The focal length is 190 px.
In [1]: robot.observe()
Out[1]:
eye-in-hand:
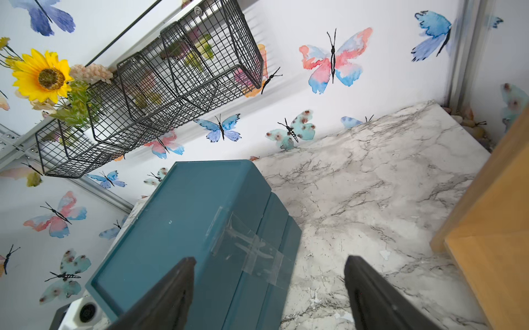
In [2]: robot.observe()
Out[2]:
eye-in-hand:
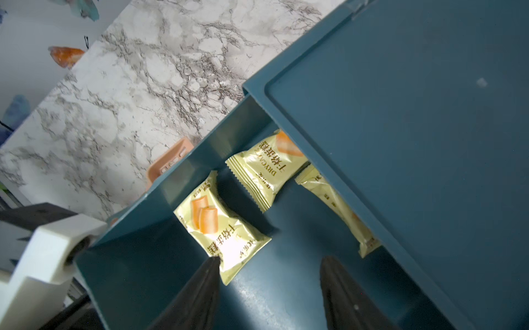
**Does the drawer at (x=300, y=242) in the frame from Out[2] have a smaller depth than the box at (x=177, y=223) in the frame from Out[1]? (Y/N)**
Y

